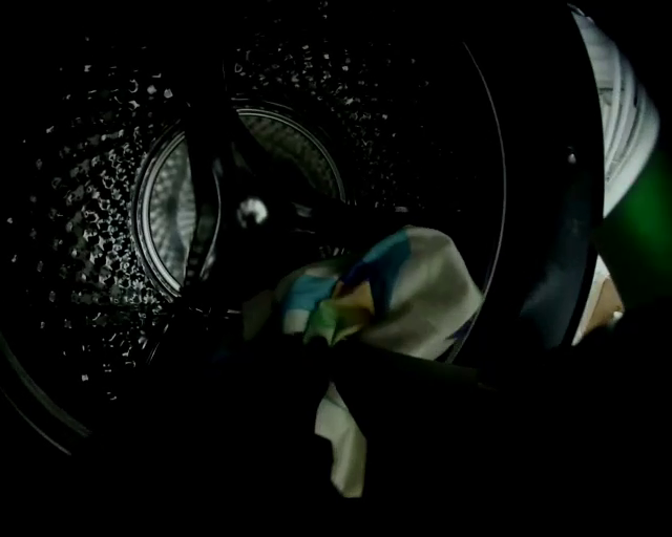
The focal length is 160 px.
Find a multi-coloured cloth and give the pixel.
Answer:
(410, 295)

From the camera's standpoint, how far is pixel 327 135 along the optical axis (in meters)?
0.327

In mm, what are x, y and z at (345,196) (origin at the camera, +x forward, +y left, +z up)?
(420, -39, 196)

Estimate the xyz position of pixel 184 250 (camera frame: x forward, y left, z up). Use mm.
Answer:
(262, 312, 34)

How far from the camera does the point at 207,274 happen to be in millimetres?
304

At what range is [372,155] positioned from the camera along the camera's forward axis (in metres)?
0.280

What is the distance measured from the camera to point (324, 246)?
0.446 metres

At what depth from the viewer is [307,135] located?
0.322m

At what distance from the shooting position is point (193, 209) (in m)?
0.247

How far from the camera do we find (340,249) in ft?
1.490

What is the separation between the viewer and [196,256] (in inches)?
10.90
